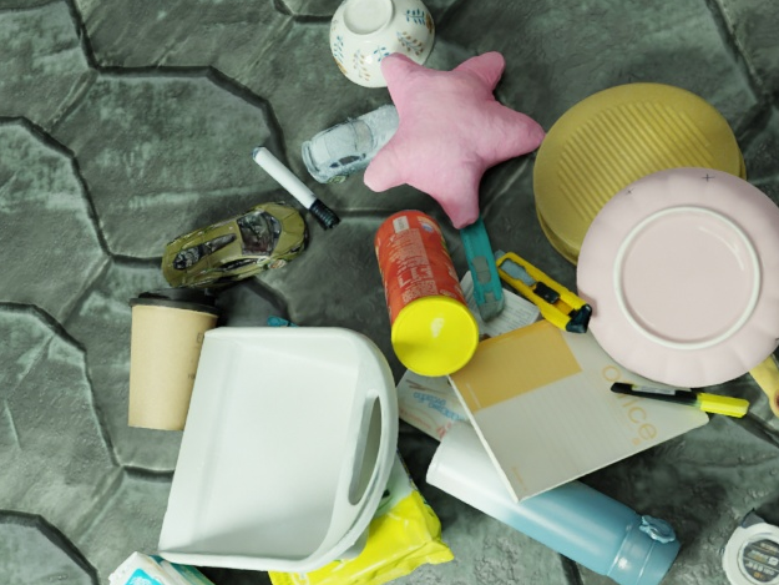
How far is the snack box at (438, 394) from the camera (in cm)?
108.2
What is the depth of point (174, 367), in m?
1.095
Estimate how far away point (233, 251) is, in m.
1.162
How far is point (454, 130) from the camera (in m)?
1.089
